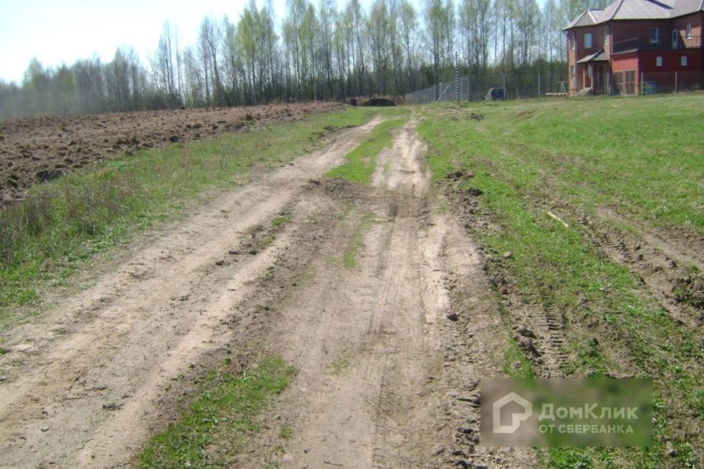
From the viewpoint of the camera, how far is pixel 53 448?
4.66m

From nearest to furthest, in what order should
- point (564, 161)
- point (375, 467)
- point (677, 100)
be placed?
point (375, 467)
point (564, 161)
point (677, 100)

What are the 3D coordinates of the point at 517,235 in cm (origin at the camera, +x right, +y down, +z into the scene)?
(261, 2, 962)

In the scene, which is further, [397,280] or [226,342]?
[397,280]

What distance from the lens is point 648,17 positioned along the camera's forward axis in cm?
4931

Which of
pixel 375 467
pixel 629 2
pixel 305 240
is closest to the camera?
pixel 375 467

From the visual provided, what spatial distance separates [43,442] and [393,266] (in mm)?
5246

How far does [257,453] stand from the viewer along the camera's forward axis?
4.55 metres

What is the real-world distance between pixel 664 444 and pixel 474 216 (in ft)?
23.0

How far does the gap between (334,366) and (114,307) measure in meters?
3.06

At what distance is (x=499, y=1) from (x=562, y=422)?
83108mm

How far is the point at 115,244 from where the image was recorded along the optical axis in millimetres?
9523

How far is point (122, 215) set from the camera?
35.8 feet

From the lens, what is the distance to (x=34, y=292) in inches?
301

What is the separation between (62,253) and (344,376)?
216 inches

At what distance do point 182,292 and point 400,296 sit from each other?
277cm

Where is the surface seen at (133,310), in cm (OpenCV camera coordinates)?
(-260, 90, 724)

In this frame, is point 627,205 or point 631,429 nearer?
point 631,429

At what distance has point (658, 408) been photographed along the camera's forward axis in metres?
4.78

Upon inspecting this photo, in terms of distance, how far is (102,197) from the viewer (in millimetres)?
11922

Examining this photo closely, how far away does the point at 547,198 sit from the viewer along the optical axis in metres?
11.8

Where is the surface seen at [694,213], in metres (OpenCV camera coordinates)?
(5.35, -0.33, 9.51)

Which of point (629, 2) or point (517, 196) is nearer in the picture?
point (517, 196)
